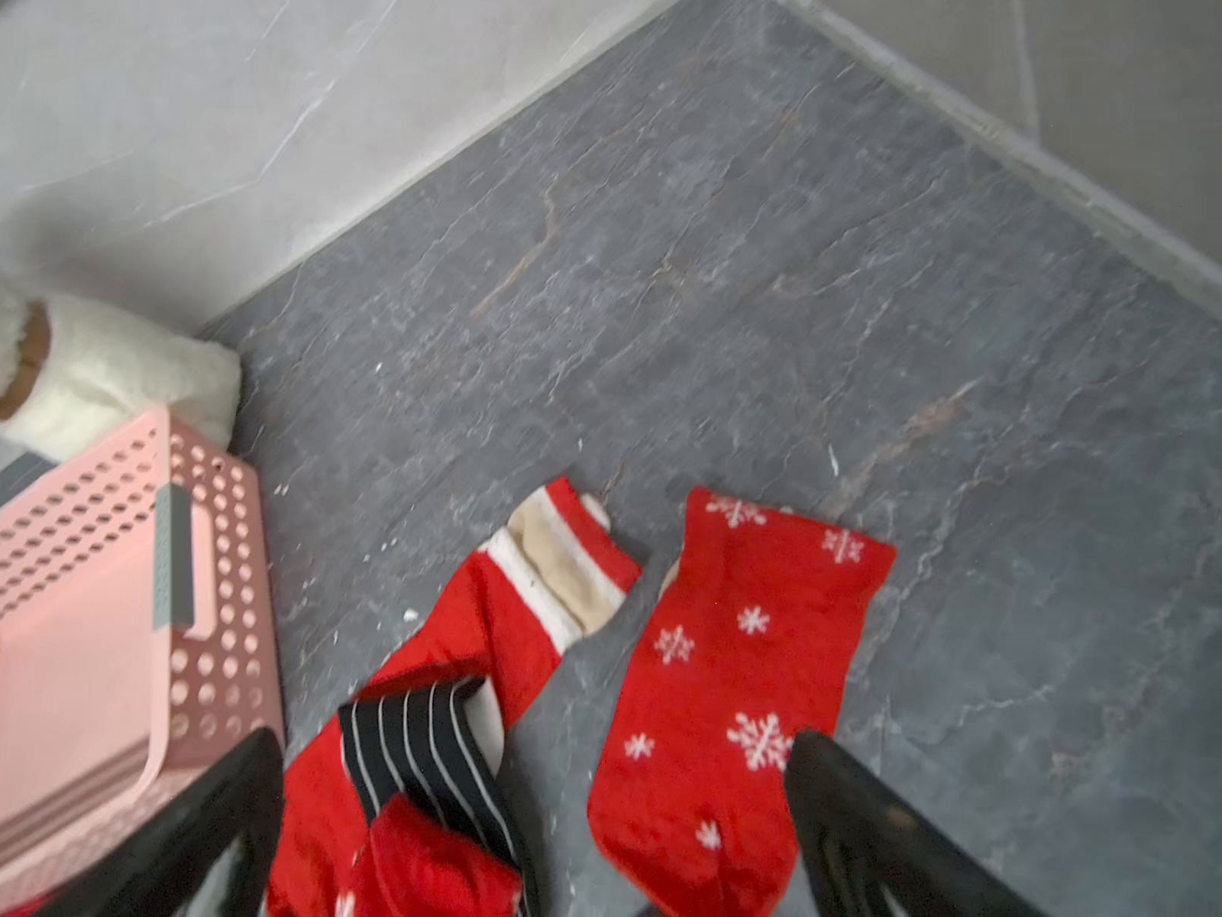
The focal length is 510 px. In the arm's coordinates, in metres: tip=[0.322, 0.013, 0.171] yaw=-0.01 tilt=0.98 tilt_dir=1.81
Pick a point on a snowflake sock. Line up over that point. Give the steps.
Snowflake sock: pixel (742, 657)
Where the gripper would land: (666, 747)
Offset right in the picture ≈ 0.036 m
Offset up in the picture ≈ 0.031 m
Picture right, in the arm's axes = (cos(yaw), sin(yaw)) = (cos(-0.01), sin(-0.01)) = (1.000, -0.010)
Picture up, in the arm's axes = (-sin(yaw), cos(yaw)) = (0.010, 1.000)
Move = offset right * picture right + offset up * picture up = 0.036 * (1.000, -0.010) + 0.031 * (0.010, 1.000) = (0.036, 0.031) m
Target = tip + move = (0.322, 0.013) + (0.036, 0.031) = (0.358, 0.044) m
Distance to move = sqrt(0.036^2 + 0.031^2) = 0.048 m
Lined up before the move (within 0.02 m)? 0.048 >= 0.02, so no
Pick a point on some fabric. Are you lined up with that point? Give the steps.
Fabric: pixel (518, 606)
Where the gripper would land: (666, 747)
Offset right in the picture ≈ -0.071 m
Offset up in the picture ≈ 0.060 m
Picture right, in the arm's axes = (cos(yaw), sin(yaw)) = (cos(-0.01), sin(-0.01)) = (1.000, -0.010)
Picture up, in the arm's axes = (-sin(yaw), cos(yaw)) = (0.010, 1.000)
Move = offset right * picture right + offset up * picture up = -0.071 * (1.000, -0.010) + 0.060 * (0.010, 1.000) = (-0.070, 0.061) m
Target = tip + move = (0.322, 0.013) + (-0.070, 0.061) = (0.252, 0.074) m
Distance to move = sqrt((-0.070)^2 + 0.061^2) = 0.093 m
Lined up (within 0.02 m)? 0.093 >= 0.02, so no
